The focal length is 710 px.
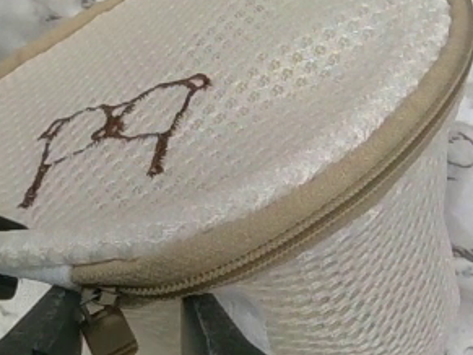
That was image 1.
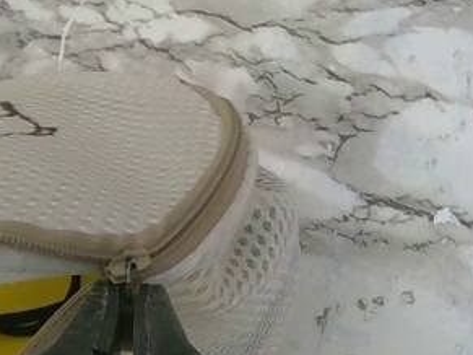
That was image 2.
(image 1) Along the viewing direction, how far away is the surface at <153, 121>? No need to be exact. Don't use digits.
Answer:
One hundred seventy-four millimetres.
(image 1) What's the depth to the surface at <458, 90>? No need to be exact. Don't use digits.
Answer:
One hundred fifty-six millimetres.
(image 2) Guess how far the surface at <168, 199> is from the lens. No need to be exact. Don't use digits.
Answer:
One hundred sixty-three millimetres.
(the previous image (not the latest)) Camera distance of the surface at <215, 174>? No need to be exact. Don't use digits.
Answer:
One hundred fifty-three millimetres.
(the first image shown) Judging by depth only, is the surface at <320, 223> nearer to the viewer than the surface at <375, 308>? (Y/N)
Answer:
Y.
